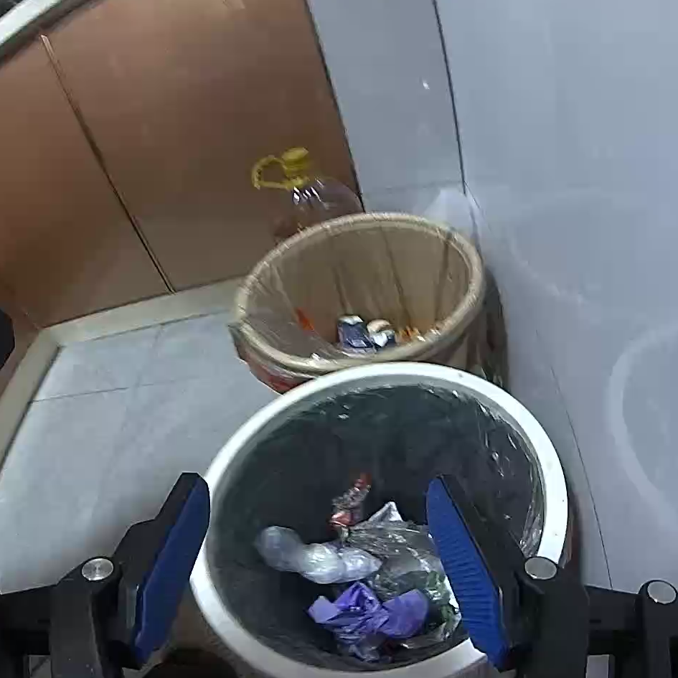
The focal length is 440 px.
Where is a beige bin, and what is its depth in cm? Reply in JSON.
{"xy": [407, 270], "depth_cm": 59.2}
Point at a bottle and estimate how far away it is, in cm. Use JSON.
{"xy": [319, 199], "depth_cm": 66.1}
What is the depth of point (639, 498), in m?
0.173
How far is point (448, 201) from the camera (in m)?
0.542
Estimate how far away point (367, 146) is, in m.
0.513
